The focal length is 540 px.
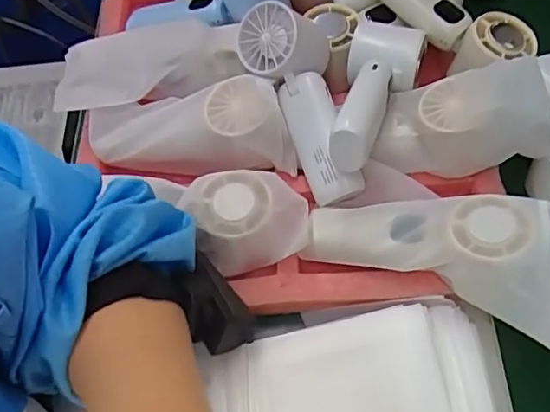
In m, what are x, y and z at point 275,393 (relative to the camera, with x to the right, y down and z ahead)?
(0.001, 0.119, 0.343)

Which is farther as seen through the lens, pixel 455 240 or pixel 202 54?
pixel 202 54

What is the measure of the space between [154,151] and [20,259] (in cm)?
19.7

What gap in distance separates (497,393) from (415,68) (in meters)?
0.25

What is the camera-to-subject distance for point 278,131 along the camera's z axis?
399 millimetres

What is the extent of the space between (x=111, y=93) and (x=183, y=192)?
0.11m

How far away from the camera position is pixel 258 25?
1.344 ft

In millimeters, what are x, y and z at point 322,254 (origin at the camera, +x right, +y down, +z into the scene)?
(35, 35, 387)

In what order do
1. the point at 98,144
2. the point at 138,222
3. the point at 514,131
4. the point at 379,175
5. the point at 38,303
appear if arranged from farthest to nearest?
1. the point at 98,144
2. the point at 379,175
3. the point at 514,131
4. the point at 138,222
5. the point at 38,303

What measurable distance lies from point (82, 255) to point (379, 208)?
0.19 metres

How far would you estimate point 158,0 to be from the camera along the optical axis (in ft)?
1.74

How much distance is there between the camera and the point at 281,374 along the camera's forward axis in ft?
1.15

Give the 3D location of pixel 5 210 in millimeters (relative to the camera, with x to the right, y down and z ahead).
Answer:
(-112, 2, 239)

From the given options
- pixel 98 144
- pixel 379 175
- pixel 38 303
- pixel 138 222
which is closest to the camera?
pixel 38 303

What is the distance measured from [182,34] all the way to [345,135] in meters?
0.18

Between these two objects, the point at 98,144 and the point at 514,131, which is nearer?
the point at 514,131

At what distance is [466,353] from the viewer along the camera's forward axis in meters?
0.37

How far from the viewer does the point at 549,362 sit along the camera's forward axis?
465 mm

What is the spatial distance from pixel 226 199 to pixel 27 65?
768 mm

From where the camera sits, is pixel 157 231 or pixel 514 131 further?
pixel 514 131

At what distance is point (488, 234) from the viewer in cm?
32.4

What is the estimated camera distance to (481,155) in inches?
15.19

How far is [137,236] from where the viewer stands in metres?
0.31
